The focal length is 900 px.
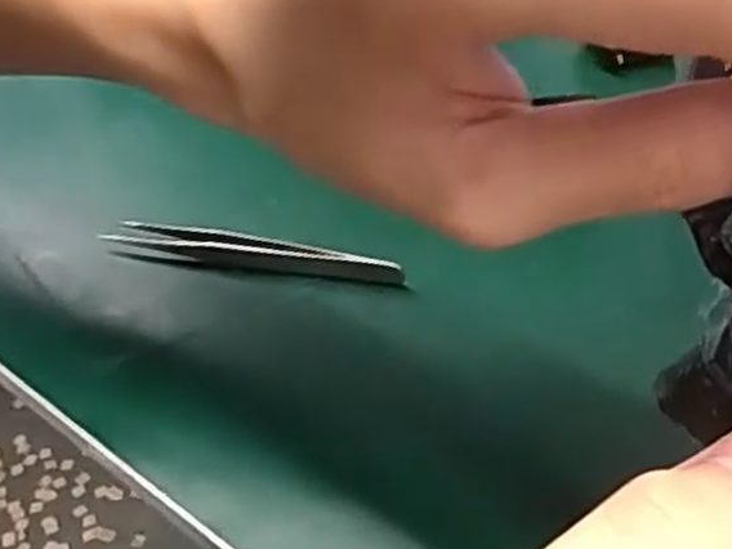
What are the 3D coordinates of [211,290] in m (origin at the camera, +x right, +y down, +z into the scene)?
(-0.054, 0.007, 0.337)

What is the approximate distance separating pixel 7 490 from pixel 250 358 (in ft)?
3.560

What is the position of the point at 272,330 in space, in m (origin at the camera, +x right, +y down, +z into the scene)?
(-0.031, 0.020, 0.316)

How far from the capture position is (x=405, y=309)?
307mm

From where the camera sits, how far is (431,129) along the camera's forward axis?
157mm

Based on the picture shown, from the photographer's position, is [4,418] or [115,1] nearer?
[115,1]

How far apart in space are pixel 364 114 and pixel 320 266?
0.169m

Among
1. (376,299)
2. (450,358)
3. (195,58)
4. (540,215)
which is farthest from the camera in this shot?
(376,299)

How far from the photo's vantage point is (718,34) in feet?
0.375

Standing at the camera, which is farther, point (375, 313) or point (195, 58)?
point (375, 313)

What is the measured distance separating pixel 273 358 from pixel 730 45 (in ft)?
0.699

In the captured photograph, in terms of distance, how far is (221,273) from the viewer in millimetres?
339

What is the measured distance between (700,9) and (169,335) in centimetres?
24.6

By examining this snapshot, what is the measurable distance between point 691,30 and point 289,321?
0.219 metres

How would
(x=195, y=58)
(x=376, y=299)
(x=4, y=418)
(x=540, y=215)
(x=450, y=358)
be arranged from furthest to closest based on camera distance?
(x=4, y=418), (x=376, y=299), (x=450, y=358), (x=195, y=58), (x=540, y=215)

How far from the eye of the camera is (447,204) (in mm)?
159

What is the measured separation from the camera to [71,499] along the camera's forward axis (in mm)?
1231

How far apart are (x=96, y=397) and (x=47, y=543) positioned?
0.980 metres

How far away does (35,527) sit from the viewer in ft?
3.983

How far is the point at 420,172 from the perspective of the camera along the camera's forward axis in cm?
15.9

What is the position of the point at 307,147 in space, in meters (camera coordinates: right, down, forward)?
(-0.010, -0.024, 0.177)

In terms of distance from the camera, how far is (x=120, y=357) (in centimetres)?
32.1

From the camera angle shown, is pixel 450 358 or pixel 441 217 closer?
pixel 441 217
